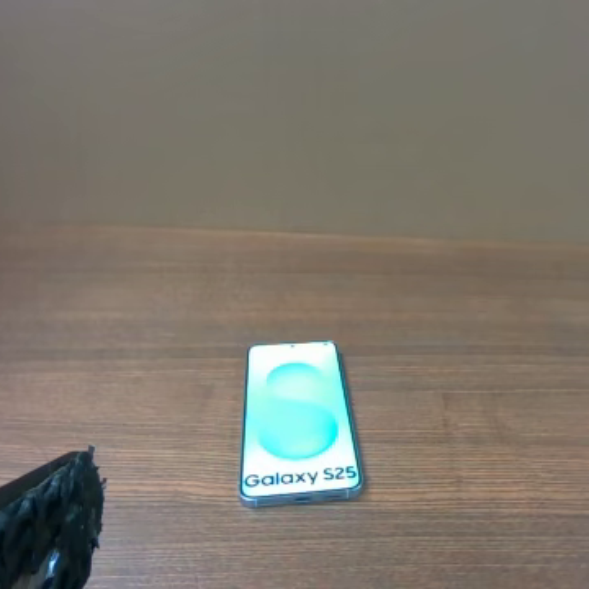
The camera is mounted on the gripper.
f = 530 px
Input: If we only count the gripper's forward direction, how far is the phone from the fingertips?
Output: approx. 0.164m
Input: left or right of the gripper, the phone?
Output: left
